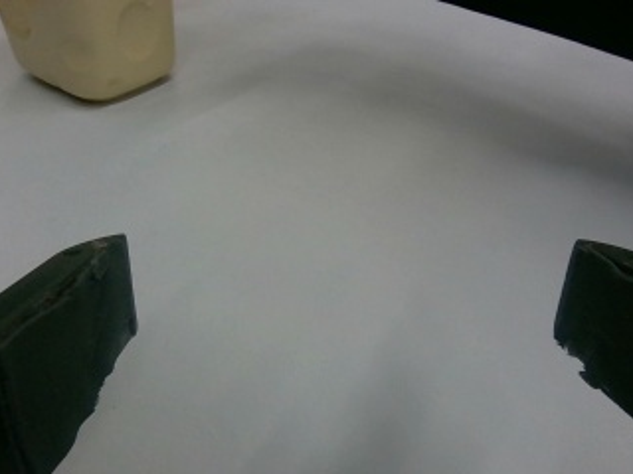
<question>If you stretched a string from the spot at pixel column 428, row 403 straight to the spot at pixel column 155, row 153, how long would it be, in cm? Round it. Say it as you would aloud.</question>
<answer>Nineteen centimetres</answer>
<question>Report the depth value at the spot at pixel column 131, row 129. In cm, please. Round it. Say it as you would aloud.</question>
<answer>Twenty-five centimetres</answer>
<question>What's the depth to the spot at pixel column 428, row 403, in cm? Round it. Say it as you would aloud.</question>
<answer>Sixteen centimetres</answer>
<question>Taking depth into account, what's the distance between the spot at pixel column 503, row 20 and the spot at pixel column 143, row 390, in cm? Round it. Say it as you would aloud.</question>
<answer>Sixty centimetres</answer>
